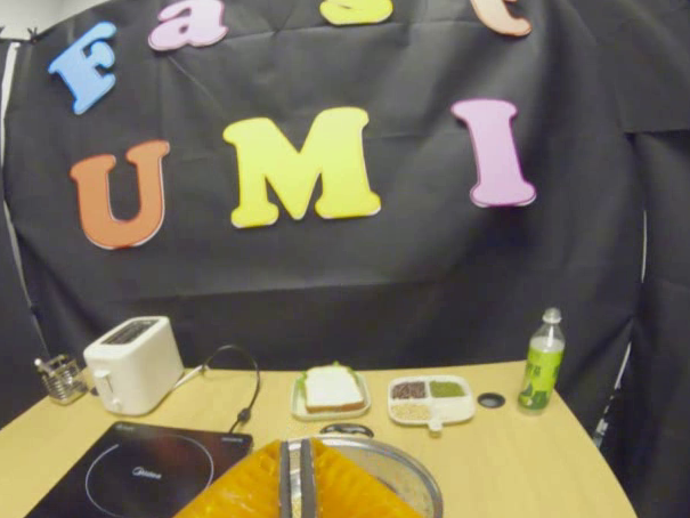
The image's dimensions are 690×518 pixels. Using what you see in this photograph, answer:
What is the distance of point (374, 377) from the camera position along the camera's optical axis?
75.4cm

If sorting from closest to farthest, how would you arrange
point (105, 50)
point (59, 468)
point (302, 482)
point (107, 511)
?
point (302, 482) → point (107, 511) → point (59, 468) → point (105, 50)

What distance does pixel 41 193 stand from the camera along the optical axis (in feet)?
2.464

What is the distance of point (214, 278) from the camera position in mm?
870

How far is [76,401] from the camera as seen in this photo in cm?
60.7

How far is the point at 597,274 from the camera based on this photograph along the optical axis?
812 mm

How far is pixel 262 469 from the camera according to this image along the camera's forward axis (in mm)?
104

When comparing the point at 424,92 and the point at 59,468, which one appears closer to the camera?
the point at 59,468

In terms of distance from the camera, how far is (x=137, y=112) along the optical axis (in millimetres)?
776

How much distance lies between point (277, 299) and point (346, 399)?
36.0 cm

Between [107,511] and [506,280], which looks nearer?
[107,511]

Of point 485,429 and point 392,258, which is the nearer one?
point 485,429

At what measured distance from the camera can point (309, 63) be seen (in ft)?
2.654

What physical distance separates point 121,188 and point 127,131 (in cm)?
17.7

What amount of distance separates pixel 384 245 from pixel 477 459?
0.567 metres

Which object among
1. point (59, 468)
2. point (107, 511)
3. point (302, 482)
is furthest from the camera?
point (59, 468)

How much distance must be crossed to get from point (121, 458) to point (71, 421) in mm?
260

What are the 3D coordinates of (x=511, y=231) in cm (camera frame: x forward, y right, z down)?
(84.2, 41.4, -8.7)

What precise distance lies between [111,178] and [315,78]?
23.47 inches

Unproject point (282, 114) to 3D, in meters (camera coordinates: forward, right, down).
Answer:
(0.834, -0.140, -0.408)

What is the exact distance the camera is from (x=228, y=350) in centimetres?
89.0

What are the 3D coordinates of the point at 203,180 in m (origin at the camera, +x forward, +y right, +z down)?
(0.832, -0.337, -0.225)

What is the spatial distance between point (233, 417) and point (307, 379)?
173 mm
